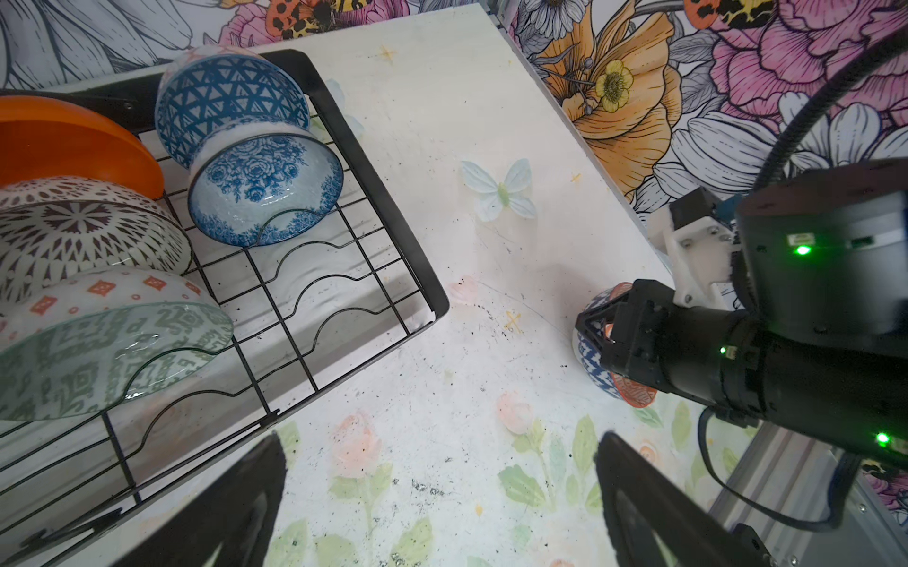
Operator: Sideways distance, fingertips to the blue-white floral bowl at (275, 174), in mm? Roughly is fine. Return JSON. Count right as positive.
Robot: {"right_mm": -152}
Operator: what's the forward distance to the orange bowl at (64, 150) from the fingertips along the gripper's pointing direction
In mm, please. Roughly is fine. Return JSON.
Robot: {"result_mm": 168}
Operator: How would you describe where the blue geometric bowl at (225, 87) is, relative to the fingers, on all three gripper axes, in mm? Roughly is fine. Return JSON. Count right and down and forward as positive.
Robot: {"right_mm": -159, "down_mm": -97, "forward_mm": 212}
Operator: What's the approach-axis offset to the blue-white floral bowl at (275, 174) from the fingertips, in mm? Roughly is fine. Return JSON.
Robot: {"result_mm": 247}
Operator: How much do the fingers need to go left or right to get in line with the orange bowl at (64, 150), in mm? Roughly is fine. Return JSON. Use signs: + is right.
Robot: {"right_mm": -251}
